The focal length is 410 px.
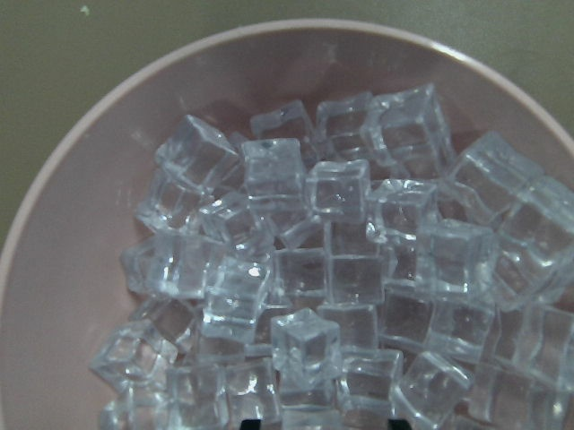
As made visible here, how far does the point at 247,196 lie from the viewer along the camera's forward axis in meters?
0.167

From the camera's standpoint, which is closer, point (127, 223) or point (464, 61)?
point (464, 61)

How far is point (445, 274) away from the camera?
153 mm

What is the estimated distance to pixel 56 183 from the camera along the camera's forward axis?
13.4 centimetres

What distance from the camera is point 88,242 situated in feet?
0.521

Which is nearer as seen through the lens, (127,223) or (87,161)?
(87,161)

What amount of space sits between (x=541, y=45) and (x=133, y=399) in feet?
0.915

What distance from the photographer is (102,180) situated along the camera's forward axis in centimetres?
15.2

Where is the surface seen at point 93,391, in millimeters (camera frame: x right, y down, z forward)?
(-75, 68, 159)

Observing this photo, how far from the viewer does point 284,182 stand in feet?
0.537

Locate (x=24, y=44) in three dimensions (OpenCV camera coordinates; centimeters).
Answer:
(-15.5, -10.0, 24.3)

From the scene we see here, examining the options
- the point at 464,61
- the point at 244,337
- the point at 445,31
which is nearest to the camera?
the point at 464,61

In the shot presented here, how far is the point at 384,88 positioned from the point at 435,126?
2.4cm

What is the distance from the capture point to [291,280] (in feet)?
0.576

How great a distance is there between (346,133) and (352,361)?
9.4 centimetres

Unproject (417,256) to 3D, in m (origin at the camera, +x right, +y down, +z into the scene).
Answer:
(0.049, 0.016, 0.157)

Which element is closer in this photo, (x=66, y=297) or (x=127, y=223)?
(x=66, y=297)

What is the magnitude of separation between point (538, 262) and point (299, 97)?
4.22 inches

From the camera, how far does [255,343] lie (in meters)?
0.171

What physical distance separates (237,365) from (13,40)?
0.751ft

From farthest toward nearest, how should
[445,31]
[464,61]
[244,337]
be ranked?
[445,31], [244,337], [464,61]

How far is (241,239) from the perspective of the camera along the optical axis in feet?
0.551
